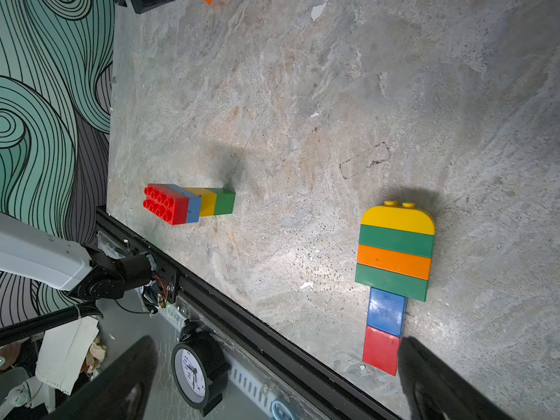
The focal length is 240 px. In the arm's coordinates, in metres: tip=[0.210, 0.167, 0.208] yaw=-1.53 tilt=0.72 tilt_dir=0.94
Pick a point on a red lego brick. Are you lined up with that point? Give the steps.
Red lego brick: pixel (381, 344)
Going straight down, the gripper lands at: (376, 263)
Error right in the image ~ 0.006 m
Error up in the image ~ -0.076 m
Image right, in the arm's axes = (cos(yaw), sin(yaw)) = (cos(-1.53), sin(-1.53)) = (0.041, -0.999)
Image up, in the arm's axes = (-sin(yaw), cos(yaw)) = (0.999, 0.041)
Move = error right * image right + error up * image up = 0.006 * (0.041, -0.999) + (-0.076) * (0.999, 0.041) = (-0.076, -0.009) m
Goal = tip + move = (0.210, 0.167) + (-0.076, -0.009) = (0.134, 0.158) m
Distance to move = sqrt((-0.076)**2 + (-0.009)**2) = 0.077 m
Lined up (within 0.02 m)? 0.077 >= 0.02, so no
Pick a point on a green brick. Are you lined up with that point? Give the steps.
Green brick: pixel (401, 284)
Going straight down, the gripper lands at: (376, 263)
Error right in the image ~ 0.022 m
Error up in the image ~ -0.016 m
Image right, in the arm's axes = (cos(yaw), sin(yaw)) = (cos(-1.53), sin(-1.53)) = (0.041, -0.999)
Image up, in the arm's axes = (-sin(yaw), cos(yaw)) = (0.999, 0.041)
Move = error right * image right + error up * image up = 0.022 * (0.041, -0.999) + (-0.016) * (0.999, 0.041) = (-0.015, -0.023) m
Goal = tip + move = (0.210, 0.167) + (-0.015, -0.023) = (0.195, 0.144) m
Distance to move = sqrt((-0.015)**2 + (-0.023)**2) = 0.027 m
Lined up (within 0.02 m)? 0.027 >= 0.02, so no
